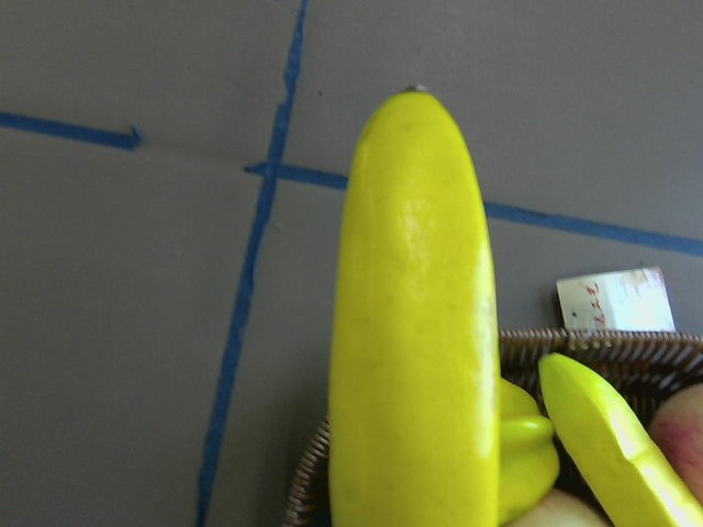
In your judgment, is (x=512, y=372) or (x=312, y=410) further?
(x=312, y=410)

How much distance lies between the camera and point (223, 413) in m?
0.31

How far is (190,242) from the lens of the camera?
322mm

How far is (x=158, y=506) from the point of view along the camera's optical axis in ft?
0.97

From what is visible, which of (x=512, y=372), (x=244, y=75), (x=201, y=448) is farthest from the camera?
(x=244, y=75)

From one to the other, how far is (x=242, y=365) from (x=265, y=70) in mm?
195

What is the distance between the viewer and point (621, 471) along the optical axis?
0.733 feet

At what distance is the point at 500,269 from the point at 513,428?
11.4 centimetres

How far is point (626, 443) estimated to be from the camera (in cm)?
22.5

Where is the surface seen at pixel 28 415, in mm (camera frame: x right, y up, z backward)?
(-195, -92, -303)

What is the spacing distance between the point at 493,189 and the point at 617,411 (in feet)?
0.51

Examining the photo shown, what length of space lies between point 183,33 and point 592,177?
0.955 ft

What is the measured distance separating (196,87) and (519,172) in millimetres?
222

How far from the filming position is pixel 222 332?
0.31 metres

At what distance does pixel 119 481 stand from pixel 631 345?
0.991 feet

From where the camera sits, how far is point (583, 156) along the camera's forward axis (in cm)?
33.8

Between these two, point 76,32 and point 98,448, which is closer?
point 98,448

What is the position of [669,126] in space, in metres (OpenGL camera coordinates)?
(0.215, 0.092, -0.343)

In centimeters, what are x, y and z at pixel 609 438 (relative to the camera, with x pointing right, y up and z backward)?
(11.4, -7.9, -22.6)

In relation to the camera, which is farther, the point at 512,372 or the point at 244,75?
the point at 244,75

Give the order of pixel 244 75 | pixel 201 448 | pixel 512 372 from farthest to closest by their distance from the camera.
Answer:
pixel 244 75, pixel 201 448, pixel 512 372

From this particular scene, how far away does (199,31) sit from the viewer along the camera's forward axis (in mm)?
346

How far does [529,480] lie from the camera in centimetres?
23.6
